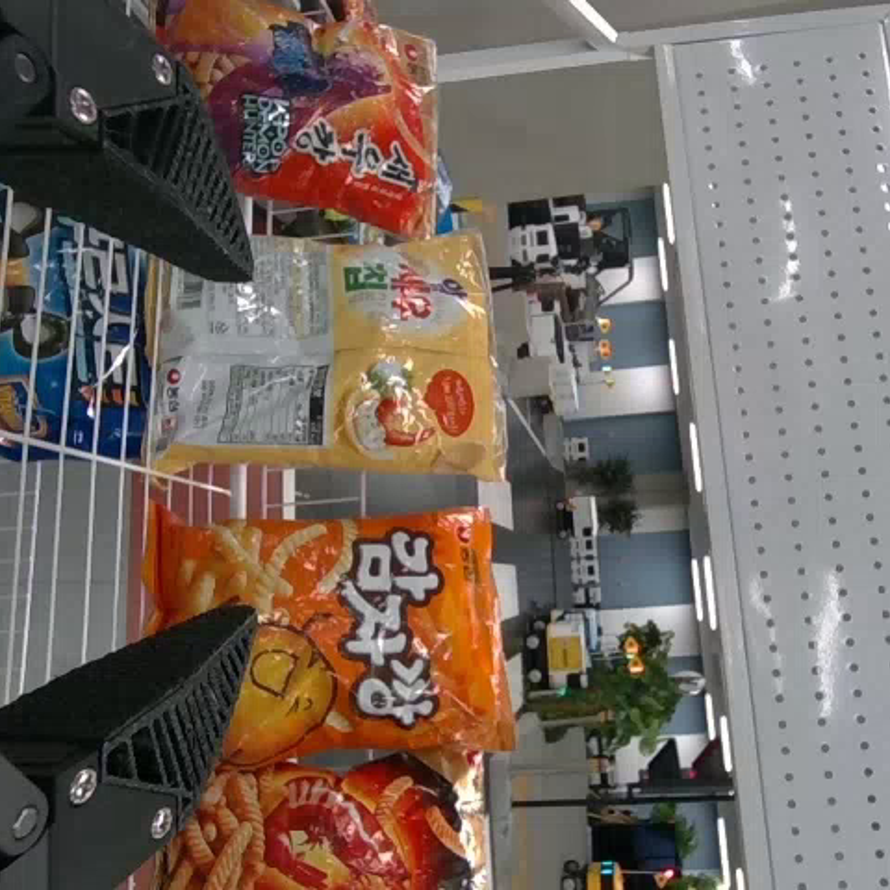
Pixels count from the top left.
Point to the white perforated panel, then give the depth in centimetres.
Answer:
(840, 445), 49.7cm
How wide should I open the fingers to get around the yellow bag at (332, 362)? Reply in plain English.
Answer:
About 15.0cm across.
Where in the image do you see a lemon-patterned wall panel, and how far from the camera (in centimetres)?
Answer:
No lemon-patterned wall panel in view, so I can't say.
